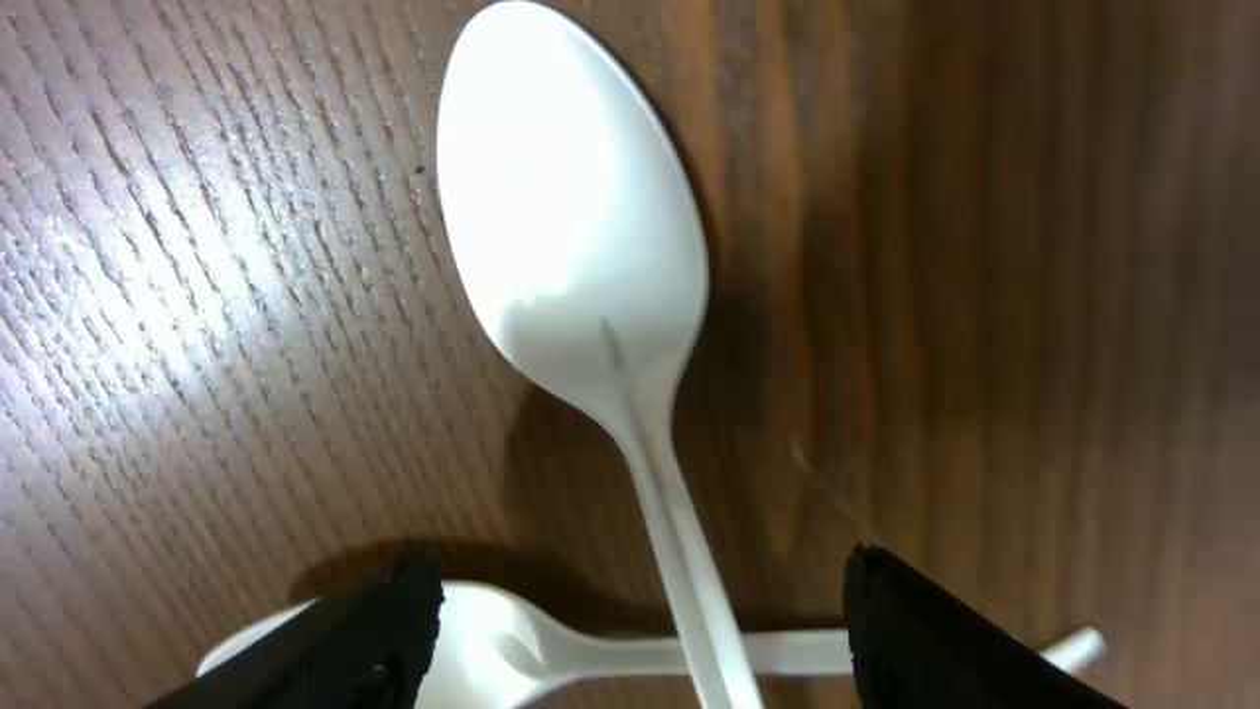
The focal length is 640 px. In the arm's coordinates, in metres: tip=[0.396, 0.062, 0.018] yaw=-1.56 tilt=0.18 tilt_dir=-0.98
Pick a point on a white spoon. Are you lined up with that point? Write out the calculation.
White spoon: at (562, 180)
Where the gripper would land: (607, 480)
Error right in the image: about -0.006 m
Error up in the image: about 0.055 m
Image right, in the arm's axes = (cos(yaw), sin(yaw)) = (cos(-1.56), sin(-1.56)) = (0.011, -1.000)
Image up, in the arm's axes = (-sin(yaw), cos(yaw)) = (1.000, 0.011)
Move = error right * image right + error up * image up = -0.006 * (0.011, -1.000) + 0.055 * (1.000, 0.011) = (0.055, 0.007) m
New position = tip + move = (0.396, 0.062) + (0.055, 0.007) = (0.451, 0.069) m
Distance to move = sqrt(0.055^2 + 0.007^2) = 0.055 m
Lined up (within 0.02 m)? 0.055 >= 0.02, so no
